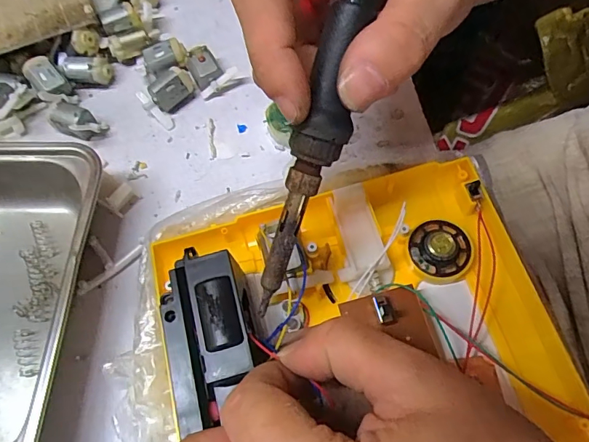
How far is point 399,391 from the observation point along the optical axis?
0.142 m

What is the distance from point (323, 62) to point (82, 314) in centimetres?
18.6

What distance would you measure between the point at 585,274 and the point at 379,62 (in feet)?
0.805

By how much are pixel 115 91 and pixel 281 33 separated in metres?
0.209

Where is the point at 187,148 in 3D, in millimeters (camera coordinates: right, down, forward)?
(-69, -46, 295)

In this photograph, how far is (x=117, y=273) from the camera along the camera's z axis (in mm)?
259

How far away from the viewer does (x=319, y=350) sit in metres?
0.160

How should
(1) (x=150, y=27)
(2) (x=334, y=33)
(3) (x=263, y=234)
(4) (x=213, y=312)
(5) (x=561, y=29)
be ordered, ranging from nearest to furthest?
(2) (x=334, y=33)
(4) (x=213, y=312)
(3) (x=263, y=234)
(1) (x=150, y=27)
(5) (x=561, y=29)

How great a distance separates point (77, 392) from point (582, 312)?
30.4cm

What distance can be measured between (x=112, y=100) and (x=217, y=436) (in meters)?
0.240

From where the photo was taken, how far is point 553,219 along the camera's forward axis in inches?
12.68

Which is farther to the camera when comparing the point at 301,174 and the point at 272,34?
the point at 301,174

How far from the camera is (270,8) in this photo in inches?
5.63

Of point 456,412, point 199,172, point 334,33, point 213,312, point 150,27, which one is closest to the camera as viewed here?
point 456,412

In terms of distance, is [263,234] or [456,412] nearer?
[456,412]

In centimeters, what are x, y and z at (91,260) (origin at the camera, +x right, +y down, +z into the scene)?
(-11.4, 2.2, 26.0)

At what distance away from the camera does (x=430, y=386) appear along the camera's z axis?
0.140m

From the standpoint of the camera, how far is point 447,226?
8.78 inches

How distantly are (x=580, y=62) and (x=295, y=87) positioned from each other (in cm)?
54.3

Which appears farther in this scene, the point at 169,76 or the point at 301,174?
the point at 169,76

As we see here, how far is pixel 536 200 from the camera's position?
0.330 m

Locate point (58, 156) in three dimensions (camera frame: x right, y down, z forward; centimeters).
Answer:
(-12.8, -3.5, 25.1)

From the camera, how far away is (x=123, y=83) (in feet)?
1.042
